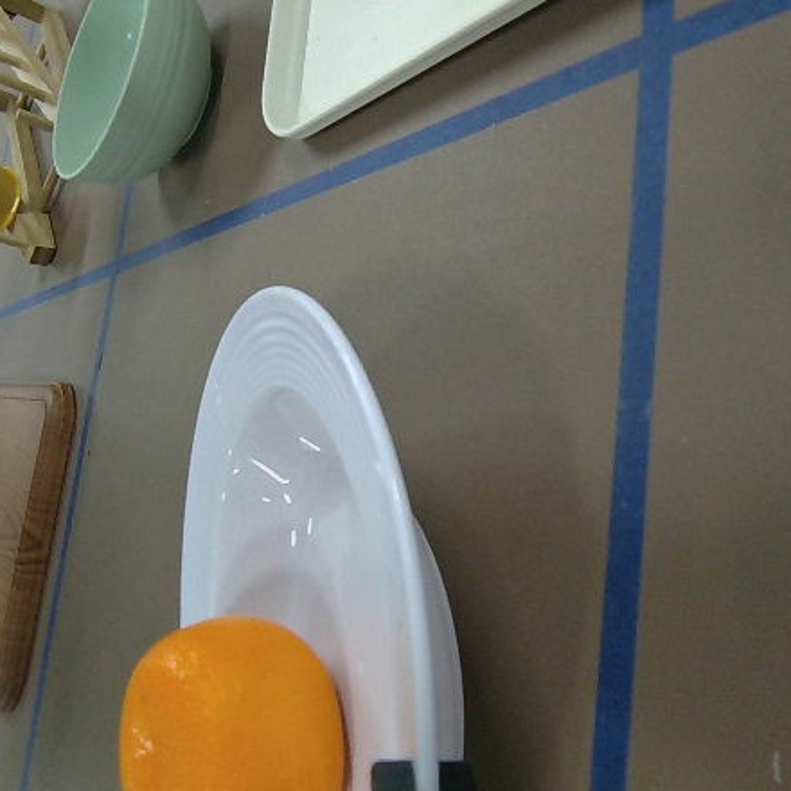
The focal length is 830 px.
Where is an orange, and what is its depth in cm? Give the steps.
Position in the image: (231, 709)
Edge pixels: (124, 703), (338, 703)
Size in the image = 338 - 124 = 214 px
Real size ≈ 5.9 cm
Distance = focal length × real size / size in the image = 830 × 5.9 / 214 = 22.9 cm
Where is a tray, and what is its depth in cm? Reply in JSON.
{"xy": [374, 4], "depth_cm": 34.8}
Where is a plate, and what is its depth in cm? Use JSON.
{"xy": [302, 534], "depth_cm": 28.3}
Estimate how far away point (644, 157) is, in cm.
22.6
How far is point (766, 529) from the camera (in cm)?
17.9
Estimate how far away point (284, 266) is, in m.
0.370
